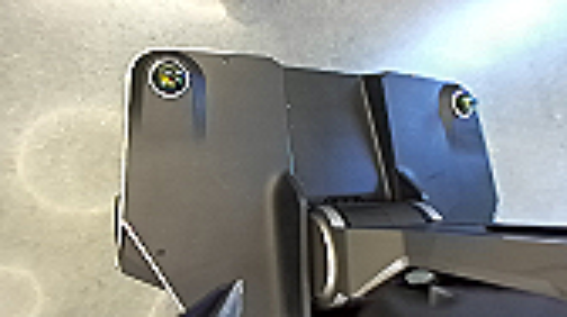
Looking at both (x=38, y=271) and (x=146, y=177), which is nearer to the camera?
(x=146, y=177)

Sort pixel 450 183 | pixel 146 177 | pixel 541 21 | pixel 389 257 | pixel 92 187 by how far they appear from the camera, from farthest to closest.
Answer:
pixel 541 21 > pixel 92 187 > pixel 450 183 > pixel 146 177 > pixel 389 257

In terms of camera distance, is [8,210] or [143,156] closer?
[143,156]

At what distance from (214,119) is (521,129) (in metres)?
1.182

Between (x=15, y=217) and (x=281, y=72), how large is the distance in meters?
0.608

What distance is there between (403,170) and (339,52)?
0.486 metres

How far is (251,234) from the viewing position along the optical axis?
0.414 meters

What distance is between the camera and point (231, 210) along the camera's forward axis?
417 millimetres

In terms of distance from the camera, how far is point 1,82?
0.625m

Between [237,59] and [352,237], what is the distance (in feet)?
1.024

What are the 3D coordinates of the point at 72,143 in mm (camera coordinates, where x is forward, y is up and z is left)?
(655, 33, 452)

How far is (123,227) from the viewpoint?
38.4 cm

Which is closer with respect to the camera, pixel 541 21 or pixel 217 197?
pixel 217 197

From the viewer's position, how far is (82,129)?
0.663m

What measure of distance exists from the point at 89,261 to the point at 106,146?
0.247 metres

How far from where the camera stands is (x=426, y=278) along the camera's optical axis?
30.4cm

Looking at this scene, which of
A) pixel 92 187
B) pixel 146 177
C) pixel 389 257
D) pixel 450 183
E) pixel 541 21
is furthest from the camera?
pixel 541 21

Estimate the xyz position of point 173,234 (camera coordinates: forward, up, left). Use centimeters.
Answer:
(39.4, -9.8, 14.1)

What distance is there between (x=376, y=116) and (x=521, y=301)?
400mm

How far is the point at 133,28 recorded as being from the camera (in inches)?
27.87

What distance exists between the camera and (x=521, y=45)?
1.154 m

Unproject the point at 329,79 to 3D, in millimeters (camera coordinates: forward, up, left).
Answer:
(584, 152, -87)

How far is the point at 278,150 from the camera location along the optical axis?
0.455m
